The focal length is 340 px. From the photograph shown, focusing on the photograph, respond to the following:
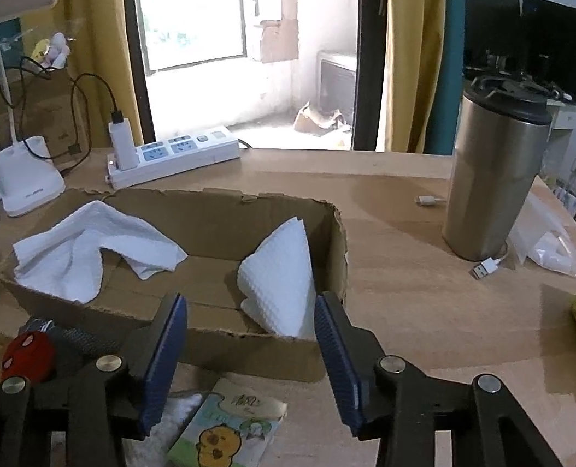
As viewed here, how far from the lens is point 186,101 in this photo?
2.168 m

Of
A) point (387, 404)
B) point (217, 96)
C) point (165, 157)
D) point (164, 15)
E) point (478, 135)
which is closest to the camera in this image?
point (387, 404)

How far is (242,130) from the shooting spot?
7.941 ft

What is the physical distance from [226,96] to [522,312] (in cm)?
238.7

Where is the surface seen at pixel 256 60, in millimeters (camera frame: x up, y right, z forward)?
(1249, -204, 2198)

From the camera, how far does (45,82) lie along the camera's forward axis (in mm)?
366

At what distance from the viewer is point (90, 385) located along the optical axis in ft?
0.213

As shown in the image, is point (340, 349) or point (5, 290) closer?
point (340, 349)

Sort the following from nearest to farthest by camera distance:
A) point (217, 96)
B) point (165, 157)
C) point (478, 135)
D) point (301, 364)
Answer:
point (301, 364)
point (478, 135)
point (165, 157)
point (217, 96)

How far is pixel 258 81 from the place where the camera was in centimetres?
230.7

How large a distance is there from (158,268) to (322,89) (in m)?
2.446

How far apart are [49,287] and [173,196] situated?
134 millimetres

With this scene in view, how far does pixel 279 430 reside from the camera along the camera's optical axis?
190 millimetres

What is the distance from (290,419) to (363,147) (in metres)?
1.251

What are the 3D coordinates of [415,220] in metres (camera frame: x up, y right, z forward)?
(0.013, 0.142, 0.358)

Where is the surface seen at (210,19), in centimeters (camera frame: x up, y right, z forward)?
(144.9, -49.6, 190.8)

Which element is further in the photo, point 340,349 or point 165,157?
point 165,157

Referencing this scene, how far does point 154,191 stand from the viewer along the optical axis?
0.276 metres

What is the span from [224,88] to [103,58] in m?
1.911

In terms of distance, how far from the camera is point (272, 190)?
408mm

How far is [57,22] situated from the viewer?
1.354 ft

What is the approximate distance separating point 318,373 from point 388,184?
281 millimetres

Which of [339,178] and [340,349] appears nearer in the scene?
[340,349]
